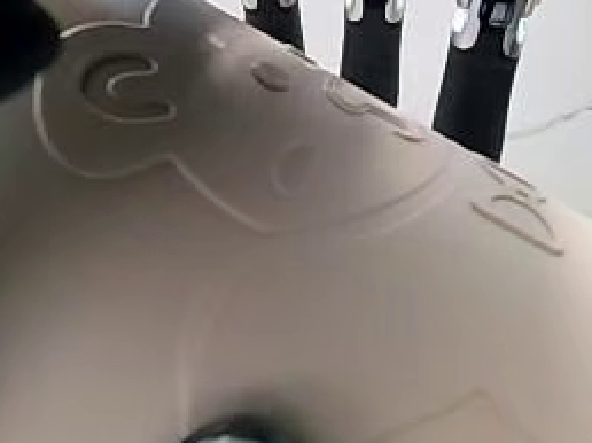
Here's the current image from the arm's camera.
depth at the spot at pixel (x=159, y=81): 8.9 centimetres
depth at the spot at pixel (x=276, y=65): 9.5 centimetres
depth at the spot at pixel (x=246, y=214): 8.2 centimetres
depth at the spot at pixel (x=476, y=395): 7.9 centimetres
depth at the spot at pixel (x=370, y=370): 7.8 centimetres
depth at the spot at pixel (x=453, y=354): 8.0 centimetres
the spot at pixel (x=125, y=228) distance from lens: 7.9 centimetres
